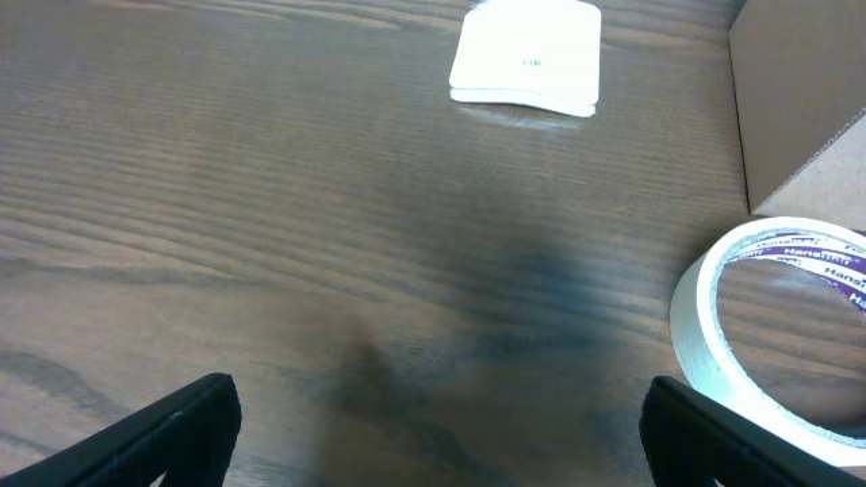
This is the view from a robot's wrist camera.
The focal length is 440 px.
* **remaining stroke from the fingertips to the tape roll:** 3.5 inches
* **fingertip-to-tape roll lateral offset:** right by 6.0 inches
